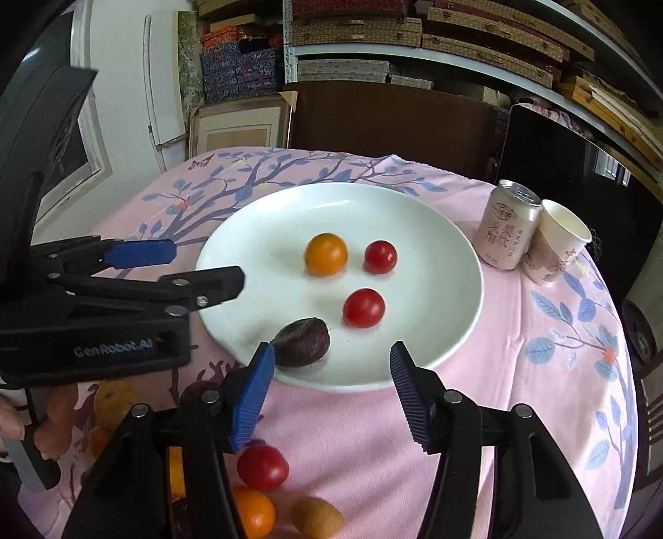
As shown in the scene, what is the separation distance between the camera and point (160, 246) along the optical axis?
0.509ft

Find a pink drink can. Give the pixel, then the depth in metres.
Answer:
[508,224], 0.210 metres

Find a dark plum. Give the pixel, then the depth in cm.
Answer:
(303, 342), 14.6 cm

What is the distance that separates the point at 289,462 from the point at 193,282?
121 mm

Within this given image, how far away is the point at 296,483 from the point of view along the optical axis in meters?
0.119

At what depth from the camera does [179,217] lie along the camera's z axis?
1.060ft

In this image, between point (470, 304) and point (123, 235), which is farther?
point (123, 235)

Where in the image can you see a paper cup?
(555, 245)

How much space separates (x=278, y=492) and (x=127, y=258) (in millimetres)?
181

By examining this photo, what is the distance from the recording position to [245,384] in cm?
8.4

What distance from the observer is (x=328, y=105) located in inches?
34.37

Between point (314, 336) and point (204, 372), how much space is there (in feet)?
0.316

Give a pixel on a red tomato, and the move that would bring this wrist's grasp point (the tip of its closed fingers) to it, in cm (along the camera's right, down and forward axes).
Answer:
(262,467), offset (-4.0, 6.4, -2.1)

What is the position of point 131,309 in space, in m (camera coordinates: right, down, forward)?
(-0.065, 0.009, 0.063)

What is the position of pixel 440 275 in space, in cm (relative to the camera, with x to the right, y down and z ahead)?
(10.0, -0.6, 22.5)

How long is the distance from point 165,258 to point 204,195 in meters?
0.246

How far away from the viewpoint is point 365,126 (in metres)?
0.881

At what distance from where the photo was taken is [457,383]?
0.163 meters

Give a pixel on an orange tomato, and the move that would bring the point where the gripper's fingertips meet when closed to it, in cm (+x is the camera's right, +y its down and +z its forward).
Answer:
(326,254), offset (-0.6, -6.0, 8.4)

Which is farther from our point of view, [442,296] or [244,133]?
[244,133]

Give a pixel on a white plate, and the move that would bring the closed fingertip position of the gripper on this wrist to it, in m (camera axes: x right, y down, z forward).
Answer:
(435, 232), offset (0.107, -0.089, 0.122)

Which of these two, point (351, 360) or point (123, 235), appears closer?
point (351, 360)

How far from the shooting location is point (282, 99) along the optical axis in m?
0.869
